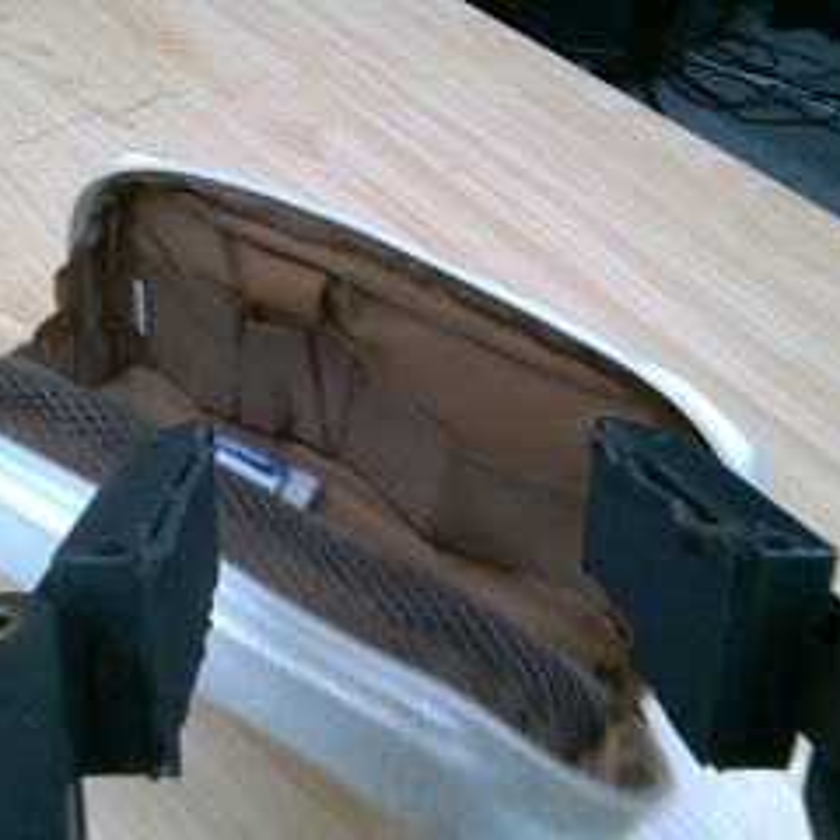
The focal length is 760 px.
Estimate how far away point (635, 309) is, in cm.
34.0
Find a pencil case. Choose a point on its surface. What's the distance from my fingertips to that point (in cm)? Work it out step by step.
Where the fingertips would meet: at (398, 464), depth ≈ 11.2 cm
Pencil case: at (397, 393), depth ≈ 22.2 cm
Forward = object depth - fingertip depth = 22.2 - 11.2 = 11.0 cm
Right of the fingertips ≈ 0.8 cm
Down from the fingertips ≈ -1.4 cm
Total distance = sqrt(forward^2 + right^2 + down^2) = sqrt(11.0^2 + 0.8^2 + (-1.4)^2) = 11.1 cm
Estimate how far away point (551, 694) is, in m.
0.165
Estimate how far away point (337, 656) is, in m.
0.151
